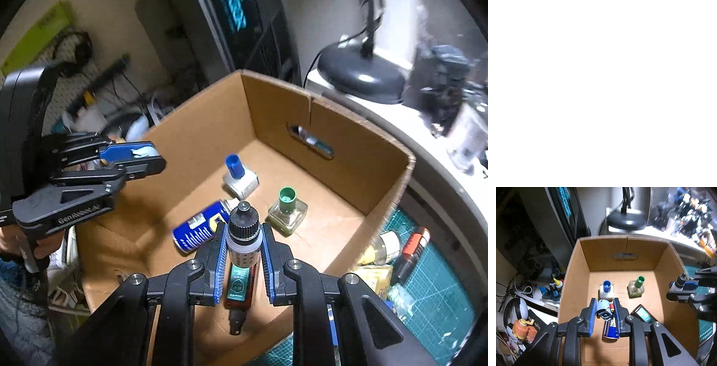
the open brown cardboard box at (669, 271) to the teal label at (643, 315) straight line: 147 mm
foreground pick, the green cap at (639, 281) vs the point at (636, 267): the green cap at (639, 281)
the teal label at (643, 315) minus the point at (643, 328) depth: 147 mm
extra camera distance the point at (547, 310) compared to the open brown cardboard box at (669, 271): 67 mm
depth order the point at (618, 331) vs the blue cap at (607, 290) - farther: the blue cap at (607, 290)
